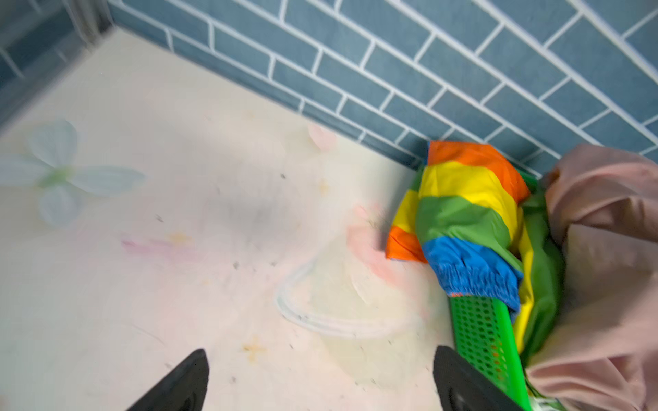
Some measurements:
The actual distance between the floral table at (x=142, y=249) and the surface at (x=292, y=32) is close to 320 mm.
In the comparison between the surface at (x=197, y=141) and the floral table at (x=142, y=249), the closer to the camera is the floral table at (x=142, y=249).
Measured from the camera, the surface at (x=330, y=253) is 317 mm away.
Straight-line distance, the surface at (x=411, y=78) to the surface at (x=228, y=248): 330 mm.
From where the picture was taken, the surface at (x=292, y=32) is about 321 mm away.
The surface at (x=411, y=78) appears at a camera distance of 330 mm.
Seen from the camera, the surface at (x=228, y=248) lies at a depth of 269 mm.
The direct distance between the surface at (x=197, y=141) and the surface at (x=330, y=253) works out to 228 mm.
